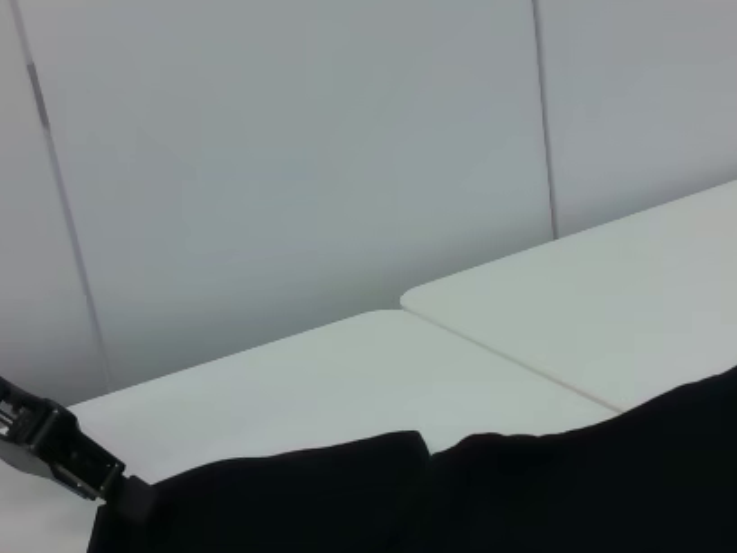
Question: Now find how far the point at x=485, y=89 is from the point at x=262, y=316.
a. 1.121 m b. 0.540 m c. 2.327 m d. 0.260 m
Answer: d

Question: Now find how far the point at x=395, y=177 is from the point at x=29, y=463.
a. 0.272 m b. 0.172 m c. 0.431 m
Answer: c

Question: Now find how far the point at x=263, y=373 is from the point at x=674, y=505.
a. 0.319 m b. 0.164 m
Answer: a

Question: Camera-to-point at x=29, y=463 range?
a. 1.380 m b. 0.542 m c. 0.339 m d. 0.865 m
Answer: b

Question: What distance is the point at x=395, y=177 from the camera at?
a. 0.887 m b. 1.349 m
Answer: a

